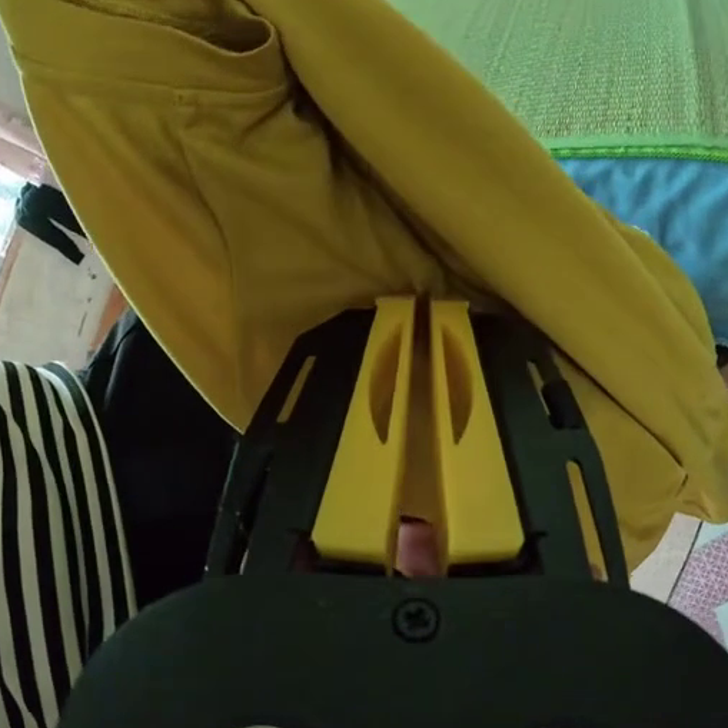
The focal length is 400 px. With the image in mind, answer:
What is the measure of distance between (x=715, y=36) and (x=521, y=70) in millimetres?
244

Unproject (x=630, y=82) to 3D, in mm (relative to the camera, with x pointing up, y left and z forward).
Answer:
(289, -272, 286)

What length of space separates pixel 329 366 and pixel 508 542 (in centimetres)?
5.3

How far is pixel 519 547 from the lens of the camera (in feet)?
0.200

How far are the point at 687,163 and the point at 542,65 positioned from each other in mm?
220

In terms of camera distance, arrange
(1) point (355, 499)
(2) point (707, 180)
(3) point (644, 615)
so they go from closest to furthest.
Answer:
1. (3) point (644, 615)
2. (1) point (355, 499)
3. (2) point (707, 180)

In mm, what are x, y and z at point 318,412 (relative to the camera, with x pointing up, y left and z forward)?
(-10, 10, 84)

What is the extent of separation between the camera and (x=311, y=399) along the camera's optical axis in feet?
0.283

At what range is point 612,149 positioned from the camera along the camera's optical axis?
302 millimetres

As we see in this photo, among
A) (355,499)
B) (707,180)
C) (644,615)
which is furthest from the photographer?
(707,180)

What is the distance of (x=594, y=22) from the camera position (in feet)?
1.050

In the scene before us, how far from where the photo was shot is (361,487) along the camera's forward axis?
0.234 feet

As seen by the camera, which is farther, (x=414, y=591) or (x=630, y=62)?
(x=630, y=62)

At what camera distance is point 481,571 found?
0.205 ft

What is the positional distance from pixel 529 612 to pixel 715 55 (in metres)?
0.513

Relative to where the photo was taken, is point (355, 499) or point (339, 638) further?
point (355, 499)

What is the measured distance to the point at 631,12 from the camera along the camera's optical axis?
0.286 m

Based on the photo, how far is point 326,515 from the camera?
0.222 ft

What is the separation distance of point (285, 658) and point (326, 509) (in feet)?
0.088

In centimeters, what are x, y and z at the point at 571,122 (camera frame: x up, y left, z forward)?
(24.8, -21.2, 32.7)

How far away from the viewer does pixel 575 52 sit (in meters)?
0.332

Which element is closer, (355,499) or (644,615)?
(644,615)
